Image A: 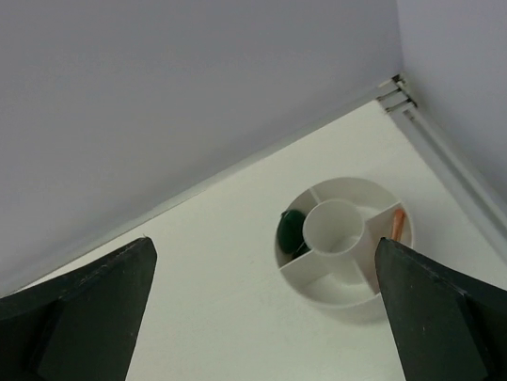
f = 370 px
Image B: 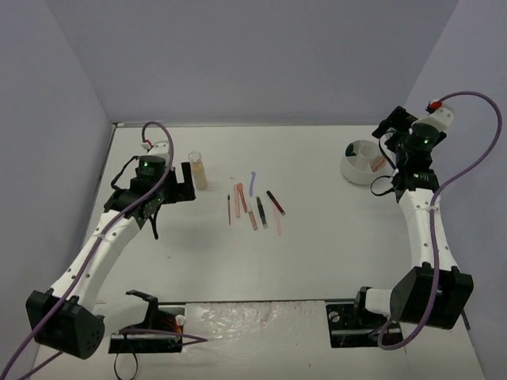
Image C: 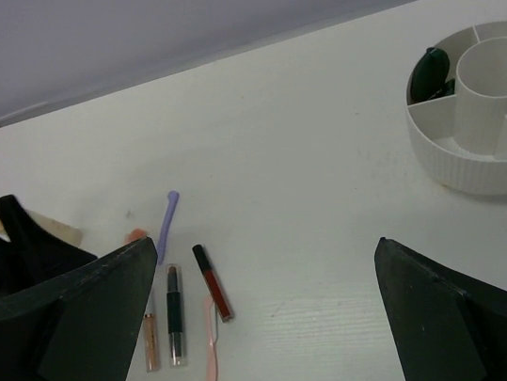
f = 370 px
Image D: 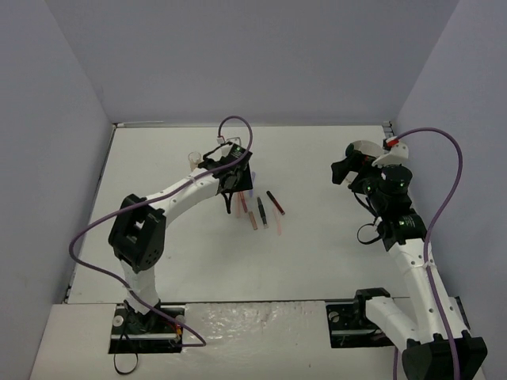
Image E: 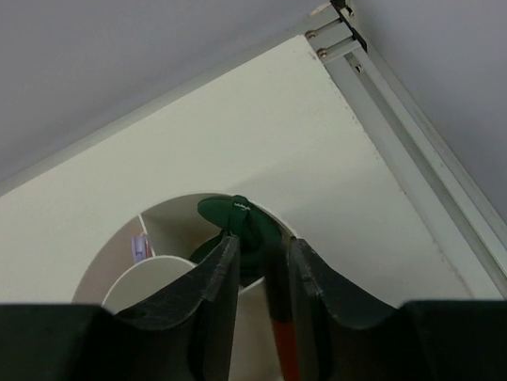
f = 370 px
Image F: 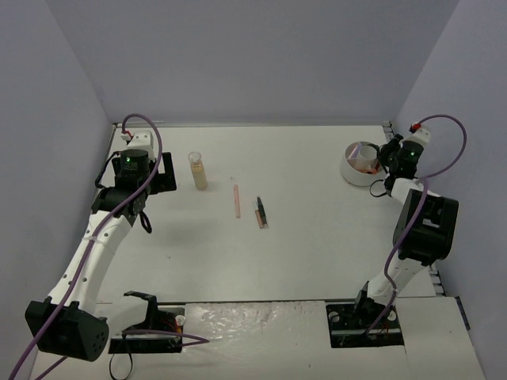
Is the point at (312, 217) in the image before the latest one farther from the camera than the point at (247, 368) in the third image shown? No
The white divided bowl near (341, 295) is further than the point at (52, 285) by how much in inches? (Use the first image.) 13 inches
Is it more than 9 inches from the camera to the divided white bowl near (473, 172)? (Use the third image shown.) Yes
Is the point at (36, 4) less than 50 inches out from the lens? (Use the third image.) Yes
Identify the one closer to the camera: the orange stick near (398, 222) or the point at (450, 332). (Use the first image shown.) The point at (450, 332)
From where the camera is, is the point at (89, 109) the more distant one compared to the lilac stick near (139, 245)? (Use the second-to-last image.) Yes
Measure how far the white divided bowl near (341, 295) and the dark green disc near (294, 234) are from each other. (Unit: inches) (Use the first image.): 3 inches
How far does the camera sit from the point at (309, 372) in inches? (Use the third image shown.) 14 inches
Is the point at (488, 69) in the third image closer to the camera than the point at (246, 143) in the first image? Yes
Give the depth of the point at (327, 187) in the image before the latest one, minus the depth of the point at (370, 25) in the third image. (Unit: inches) -9 inches
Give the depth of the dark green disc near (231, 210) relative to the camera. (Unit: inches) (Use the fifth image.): 8 inches
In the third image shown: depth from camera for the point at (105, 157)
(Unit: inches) 25 inches
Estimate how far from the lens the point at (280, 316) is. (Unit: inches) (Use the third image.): 16 inches
